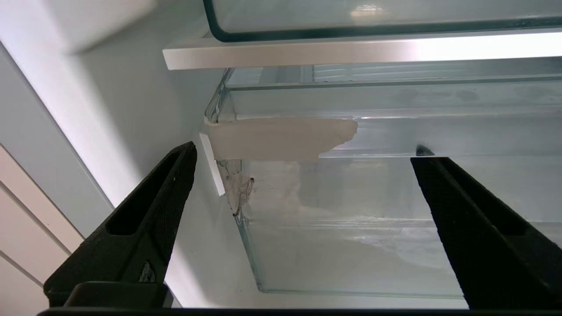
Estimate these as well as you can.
What is the true 3D distance from pixel (280, 149) to the tape seen at (281, 138) (millimeters)?
Answer:
5 millimeters
What is the true 3D distance from pixel (256, 129) to pixel (275, 126) (millimeters)?
Answer:
7 millimeters
What is the true 3D distance from pixel (261, 129) to pixel (390, 210) (millimeters)?
Answer:
79 millimeters
What is the true 3D distance from pixel (178, 129) to pixel (395, 120) (millimeters)?
Answer:
93 millimeters
By what amount is pixel (178, 129) deeper than pixel (256, 129) (millimeters)?
Answer:
21 millimeters
